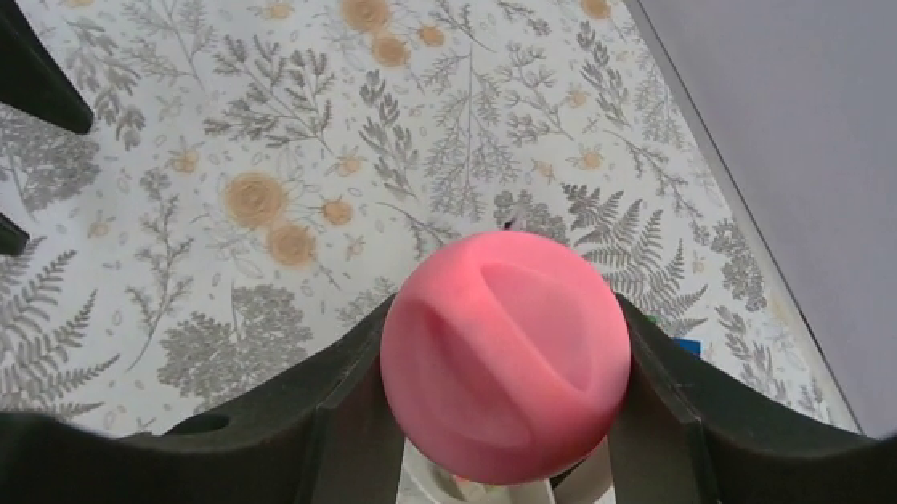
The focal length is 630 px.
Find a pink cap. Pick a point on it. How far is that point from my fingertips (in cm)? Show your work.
Where the fingertips would meet: at (508, 306), depth ≈ 14.9 cm
Pink cap: at (507, 347), depth ≈ 10.5 cm
Forward = object depth − fingertip depth = 10.5 − 14.9 = -4.4 cm
Right of the fingertips ≈ 0.0 cm
Down from the fingertips ≈ 0.1 cm
Straight-line distance = √(forward² + right² + down²) = √((-4.4)² + 0.0² + 0.1²) = 4.4 cm
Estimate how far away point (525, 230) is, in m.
0.484
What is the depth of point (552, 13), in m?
0.565
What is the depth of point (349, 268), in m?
0.434
